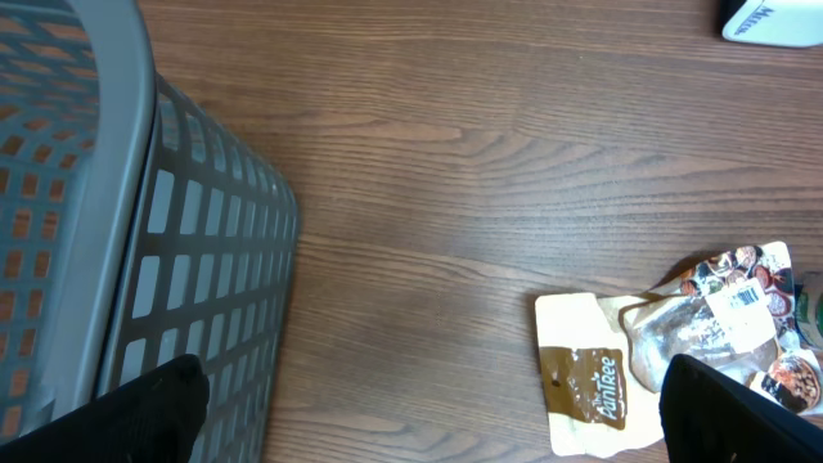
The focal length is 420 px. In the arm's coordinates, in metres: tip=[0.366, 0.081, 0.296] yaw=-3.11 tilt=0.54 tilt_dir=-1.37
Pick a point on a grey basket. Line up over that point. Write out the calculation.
Grey basket: pixel (158, 201)
Going straight down, the gripper lands at: (442, 293)
Gap right in the picture: about -0.110 m
Gap up in the picture: about 0.052 m
Picture right, in the arm's axes = (cos(yaw), sin(yaw)) = (cos(-3.11), sin(-3.11)) = (-1.000, -0.032)
Picture up, in the arm's axes = (-sin(yaw), cos(yaw)) = (0.032, -1.000)
Move = gap right * picture right + gap up * picture up = -0.110 * (-1.000, -0.032) + 0.052 * (0.032, -1.000) = (0.112, -0.048) m
New position = tip + move = (0.366, 0.081) + (0.112, -0.048) = (0.478, 0.033) m
Distance to move = sqrt(0.112^2 + (-0.048)^2) = 0.122 m
Lined up before the move (within 0.02 m)? 0.122 >= 0.02, so no
